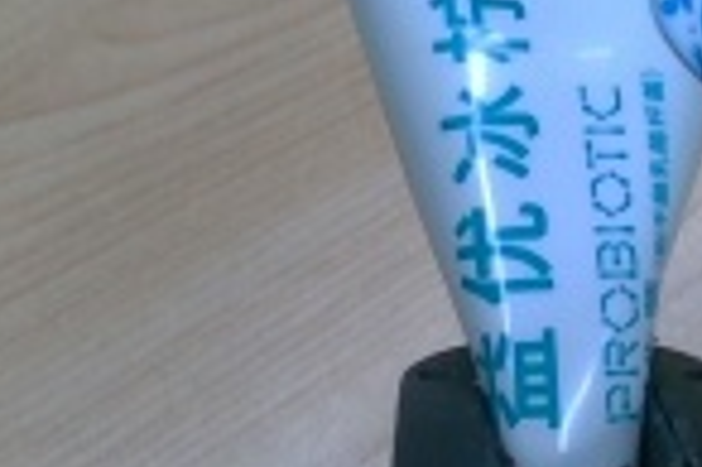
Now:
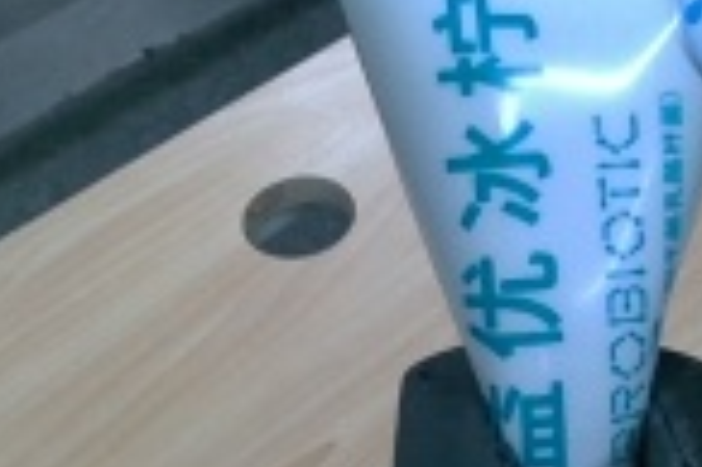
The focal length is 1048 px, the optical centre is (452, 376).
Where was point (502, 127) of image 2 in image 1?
moved
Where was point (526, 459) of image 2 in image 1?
moved
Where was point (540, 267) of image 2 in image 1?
moved
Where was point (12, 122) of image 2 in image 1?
out of view
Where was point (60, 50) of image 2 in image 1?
out of view
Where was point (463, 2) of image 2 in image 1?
moved
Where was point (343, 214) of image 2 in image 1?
out of view
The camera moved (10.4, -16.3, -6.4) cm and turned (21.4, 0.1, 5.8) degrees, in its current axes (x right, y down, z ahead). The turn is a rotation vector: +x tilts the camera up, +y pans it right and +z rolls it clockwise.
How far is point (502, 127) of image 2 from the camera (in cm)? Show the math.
Same point in image 1: it moved, so can't triangulate
Depth by eye ≈ 7.7 cm
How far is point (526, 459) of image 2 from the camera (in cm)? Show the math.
Same point in image 1: it moved, so can't triangulate
Depth by eye ≈ 8.9 cm
